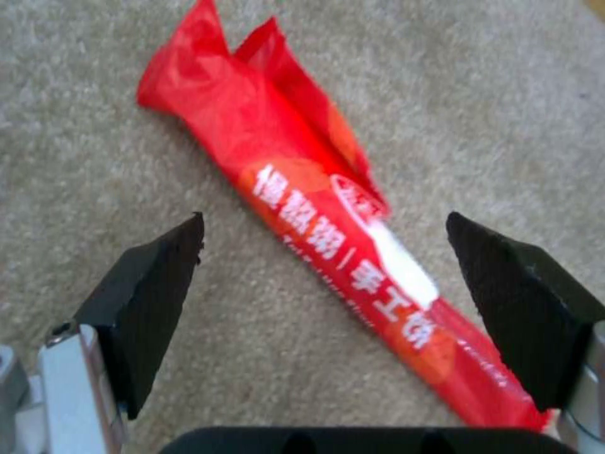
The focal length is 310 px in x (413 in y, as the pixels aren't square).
Prompt: Is the point at 106,296 further back in the scene than the point at 560,178?
Response: no

Prompt: Quick check: how far is the point at 351,197 from the point at 70,297? No need to be exact. Use a full sentence.
Response: The direct distance between the point at 351,197 and the point at 70,297 works out to 13 centimeters.

Prompt: Can you tell if the point at 24,255 is closer to the camera than the point at 311,29?
Response: yes

Prompt: How far does the camera sit from the point at 351,197? No need to be exact. Use a full sentence.
Response: The point at 351,197 has a depth from the camera of 15 centimeters.

Prompt: What distance is there between the point at 24,255 and the point at 311,29? No need to be exact. Use a full sentence.
Response: The distance from the point at 24,255 to the point at 311,29 is 19 centimeters.

Prompt: Which has the lower depth value, the point at 142,112 or the point at 70,297? Use a full sentence.
Response: Between the point at 142,112 and the point at 70,297, the lens is nearest to the point at 70,297.

